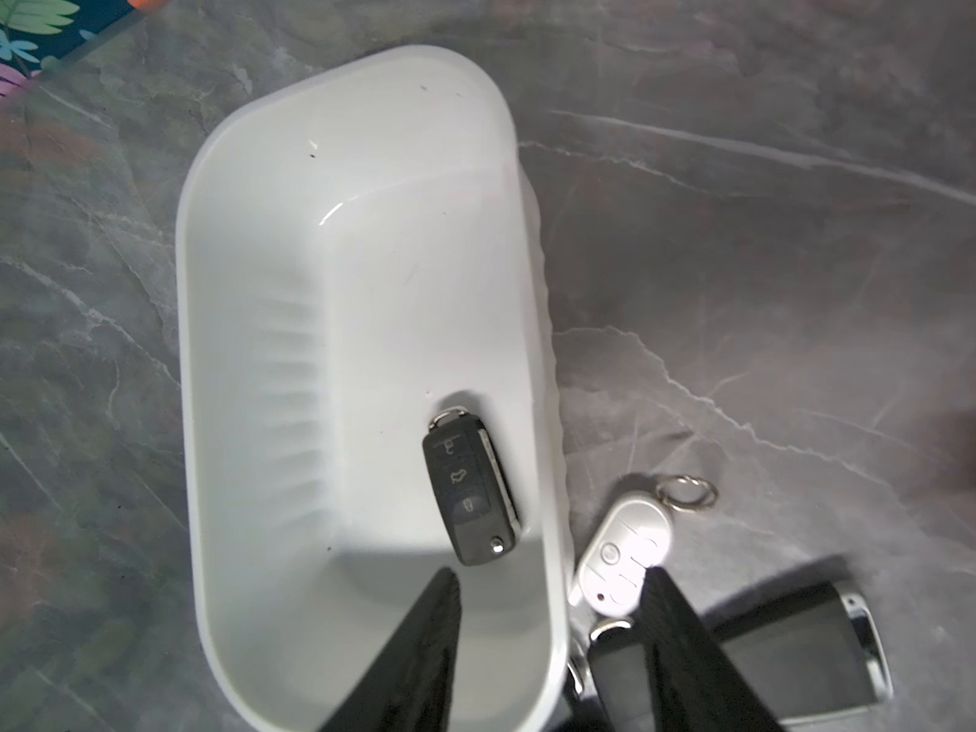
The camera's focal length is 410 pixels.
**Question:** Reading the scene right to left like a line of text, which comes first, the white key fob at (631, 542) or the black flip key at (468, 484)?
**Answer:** the white key fob

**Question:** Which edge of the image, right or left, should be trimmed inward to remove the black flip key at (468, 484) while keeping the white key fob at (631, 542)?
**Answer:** left

